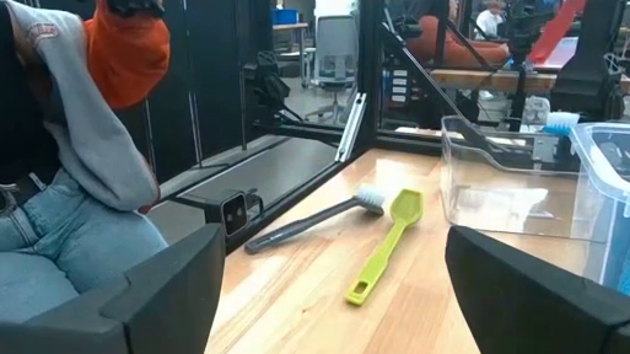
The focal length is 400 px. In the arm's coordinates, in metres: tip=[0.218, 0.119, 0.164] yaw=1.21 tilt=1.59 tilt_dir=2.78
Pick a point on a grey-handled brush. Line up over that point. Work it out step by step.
Grey-handled brush: at (367, 199)
Going straight down, the gripper lands: below the image
Gap right in the image ≈ 0.077 m
Gap up in the image ≈ 0.387 m
Image right, in the arm's axes = (cos(yaw), sin(yaw)) = (cos(1.21), sin(1.21)) = (0.353, 0.936)
Image up, in the arm's axes = (-sin(yaw), cos(yaw)) = (-0.936, 0.353)
Move = gap right * image right + gap up * image up = 0.077 * (0.353, 0.936) + 0.387 * (-0.936, 0.353) = (-0.335, 0.209) m
New position = tip + move = (0.218, 0.119) + (-0.335, 0.209) = (-0.117, 0.328) m
Length of the move = sqrt((-0.335)^2 + 0.209^2) = 0.395 m
Lined up already (within 0.02 m)? 0.395 >= 0.02, so no
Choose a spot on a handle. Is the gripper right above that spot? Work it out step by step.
Handle: at (373, 273)
Going straight down, the gripper lands: below the image
Gap right in the image ≈ 0.062 m
Gap up in the image ≈ 0.249 m
Image right, in the arm's axes = (cos(yaw), sin(yaw)) = (cos(1.21), sin(1.21)) = (0.353, 0.936)
Image up, in the arm's axes = (-sin(yaw), cos(yaw)) = (-0.936, 0.353)
Move = gap right * image right + gap up * image up = 0.062 * (0.353, 0.936) + 0.249 * (-0.936, 0.353) = (-0.211, 0.146) m
New position = tip + move = (0.218, 0.119) + (-0.211, 0.146) = (0.007, 0.265) m
Length of the move = sqrt((-0.211)^2 + 0.146^2) = 0.257 m
Lined up (within 0.02 m)? 0.257 >= 0.02, so no
